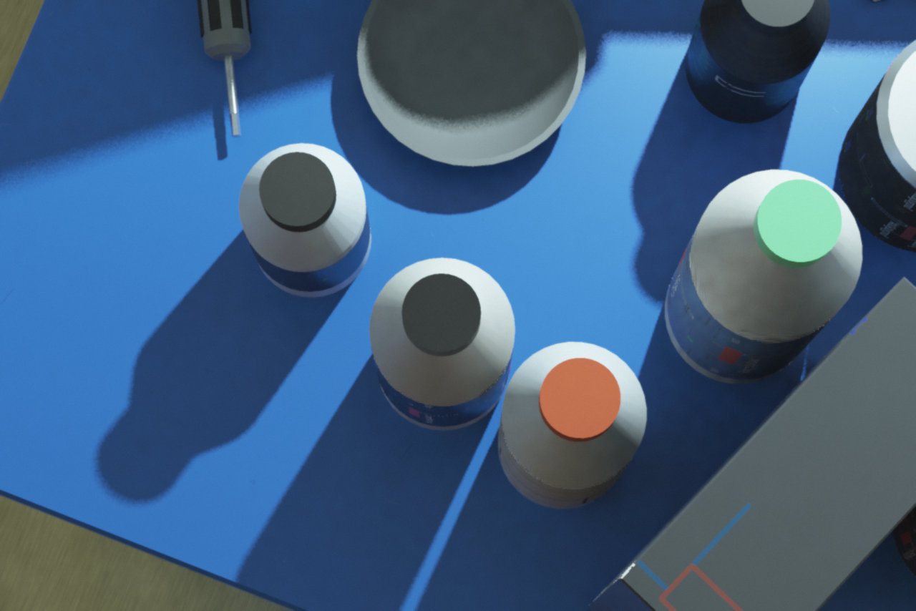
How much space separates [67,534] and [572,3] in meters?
0.83

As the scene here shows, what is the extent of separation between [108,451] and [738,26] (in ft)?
1.06

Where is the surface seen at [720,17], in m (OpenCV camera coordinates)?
(0.106, -0.116, 1.037)

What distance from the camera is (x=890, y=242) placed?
1.11 meters

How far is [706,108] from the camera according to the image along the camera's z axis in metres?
1.12

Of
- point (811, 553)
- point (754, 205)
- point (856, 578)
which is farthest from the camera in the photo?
point (856, 578)

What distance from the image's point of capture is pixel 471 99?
1.12 meters

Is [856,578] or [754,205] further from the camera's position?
[856,578]

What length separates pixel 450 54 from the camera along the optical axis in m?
1.13

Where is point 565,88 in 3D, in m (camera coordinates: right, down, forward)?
(0.047, -0.094, 1.110)

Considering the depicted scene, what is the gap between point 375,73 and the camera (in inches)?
43.77

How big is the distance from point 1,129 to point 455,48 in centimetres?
20.2

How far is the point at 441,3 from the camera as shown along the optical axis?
3.701 feet

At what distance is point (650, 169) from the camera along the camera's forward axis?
112.2cm

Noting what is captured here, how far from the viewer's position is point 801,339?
0.99 meters

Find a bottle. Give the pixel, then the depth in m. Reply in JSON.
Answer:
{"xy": [305, 220], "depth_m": 1.010}

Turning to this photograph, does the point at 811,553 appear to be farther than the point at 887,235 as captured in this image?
No

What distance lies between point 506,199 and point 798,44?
0.513 feet
